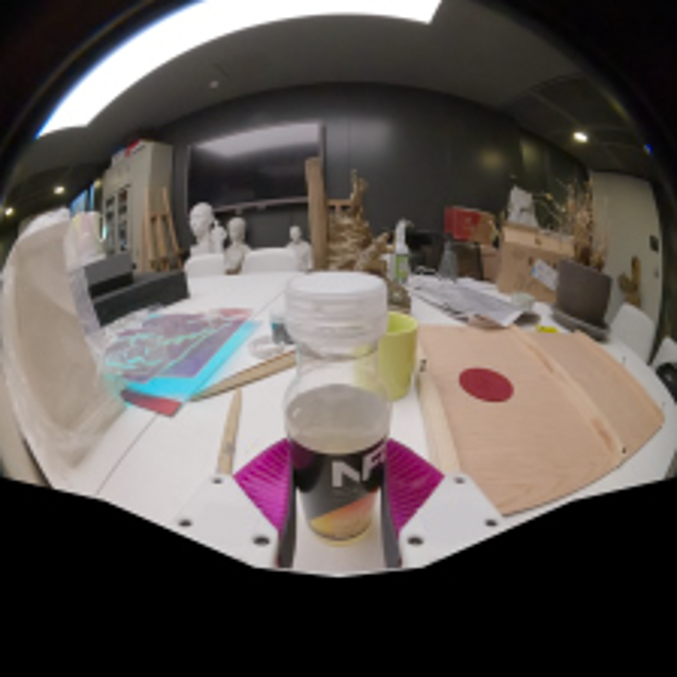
<question>what is distance of the point at column 182, row 282 to the camera
No need to be exact. Don't use digits.</question>
<answer>eighty centimetres</answer>
<question>Judging from the image, how far is the worktop at column 530, row 454 from the pale bust at column 207, row 234? No need to be exact. Don't use digits.</question>
<answer>two hundred seventy-seven centimetres</answer>
<question>Does the pale bust at column 207, row 234 or the worktop at column 530, row 454 sit farther from the camera?</question>
<answer>the pale bust</answer>
<question>The point at column 321, row 336 from the point at column 182, row 282, distance? No need to be exact. Don't use digits.</question>
<answer>ninety-two centimetres</answer>
